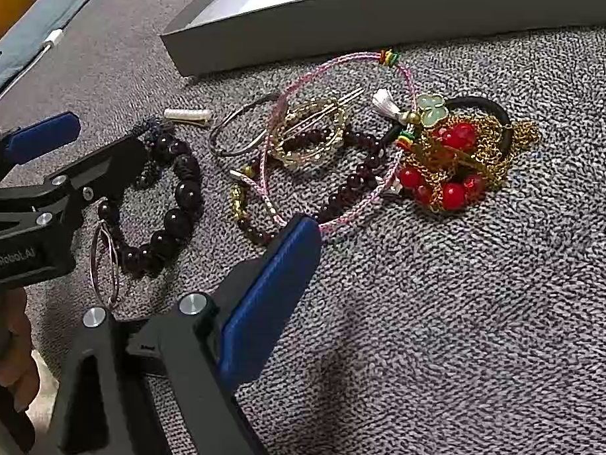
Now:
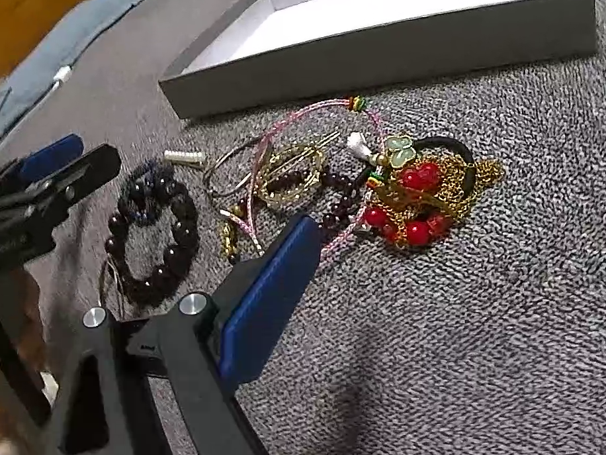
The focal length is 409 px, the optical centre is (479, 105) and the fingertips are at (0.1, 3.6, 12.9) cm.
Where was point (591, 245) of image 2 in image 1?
out of view
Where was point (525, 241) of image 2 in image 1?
[566, 205]
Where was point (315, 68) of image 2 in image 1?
[335, 22]
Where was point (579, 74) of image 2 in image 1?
out of view
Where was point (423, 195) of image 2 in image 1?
[460, 155]
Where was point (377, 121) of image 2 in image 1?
[409, 77]
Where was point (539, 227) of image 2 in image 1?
[580, 192]
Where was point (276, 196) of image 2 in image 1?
[293, 155]
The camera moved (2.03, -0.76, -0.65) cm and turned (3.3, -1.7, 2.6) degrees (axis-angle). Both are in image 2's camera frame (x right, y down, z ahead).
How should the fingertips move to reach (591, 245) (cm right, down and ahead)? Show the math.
Same point in image 1: out of view, so can't triangulate
Depth ~ 13.7 cm
Right of the camera ~ 4.0 cm
Down from the camera ~ 5.0 cm
From the fingertips = (right, down, depth) - fingertips = (4.0, 5.0, 13.7) - (0.1, 3.6, 12.9) = (3.9, 1.4, 0.8) cm
Between the fingers? maybe
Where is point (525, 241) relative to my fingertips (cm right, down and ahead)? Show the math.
Same point in image 1: (566, 205)
Lens distortion: small
With the camera's turn undone = (566, 205) rotated by (-3.3, 1.7, -2.6) degrees = (585, 227)
Parallax in x = 585 - 525 = 60 px
Pixels from centre = 585 - 479 = 106 px
Depth = (focal length * move right - pixels from centre * move ahead) / parallax = (409 * 2.03 - 106 * (-0.65)) / 60 = (830.27 - (-68.9)) / 60 = 899.17 / 60 = 15.0 cm
Right of the camera ~ 1.8 cm
Down from the camera ~ 5.2 cm
From the fingertips = (right, down, depth) - fingertips = (1.8, 5.2, 15.0) - (0.1, 3.6, 12.9) = (1.7, 1.6, 2.1) cm
Between the fingers? no
